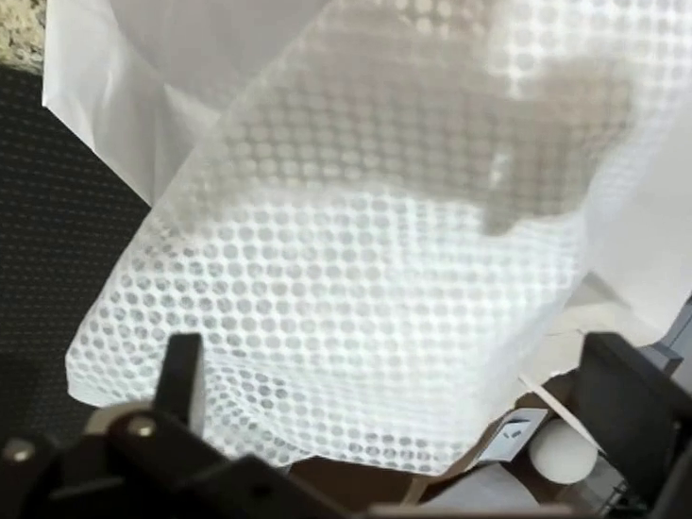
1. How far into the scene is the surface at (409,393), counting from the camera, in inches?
It's roughly 9.2 in from the lens.
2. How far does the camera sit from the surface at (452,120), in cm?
Estimated at 19.5 cm.
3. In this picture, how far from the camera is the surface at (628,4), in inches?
Approximately 7.4 in.
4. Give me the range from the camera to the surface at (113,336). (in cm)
The camera is 22.1 cm from the surface at (113,336).
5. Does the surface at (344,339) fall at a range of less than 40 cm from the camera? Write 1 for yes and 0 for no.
1
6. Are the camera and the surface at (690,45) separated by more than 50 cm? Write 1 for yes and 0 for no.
0
